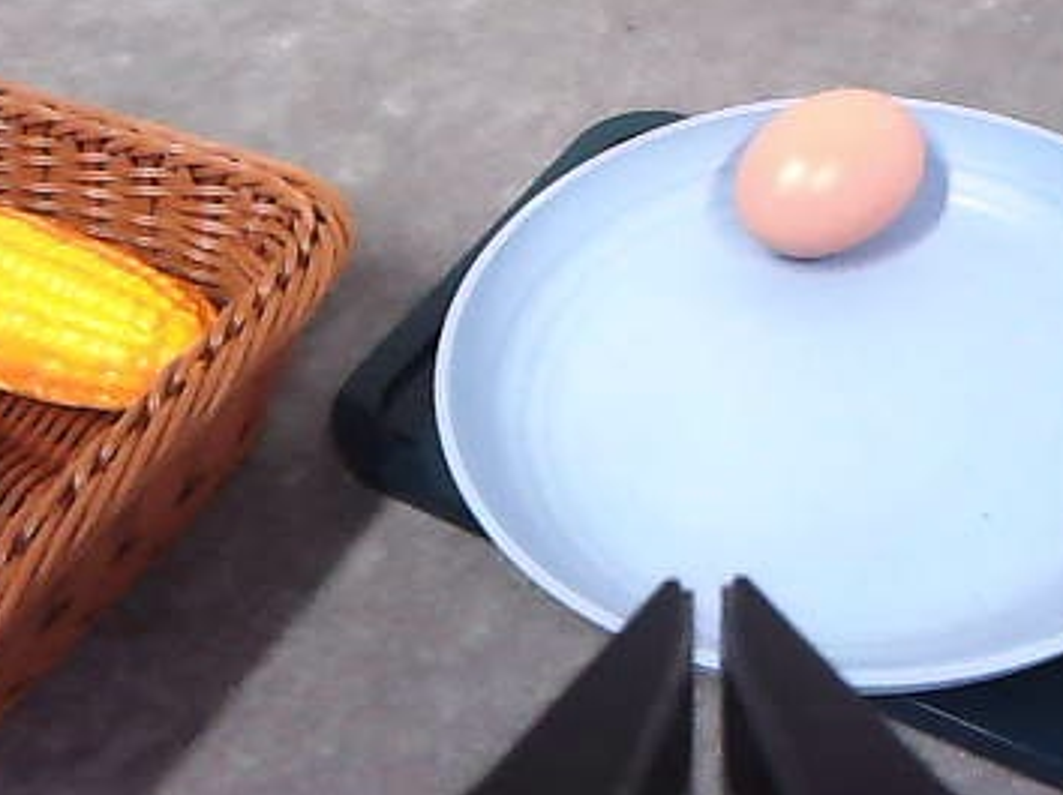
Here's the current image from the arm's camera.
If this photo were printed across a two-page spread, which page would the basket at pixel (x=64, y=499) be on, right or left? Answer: left
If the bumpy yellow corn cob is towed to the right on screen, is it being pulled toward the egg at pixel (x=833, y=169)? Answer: yes
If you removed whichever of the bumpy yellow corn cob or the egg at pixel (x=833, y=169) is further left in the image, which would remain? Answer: the egg
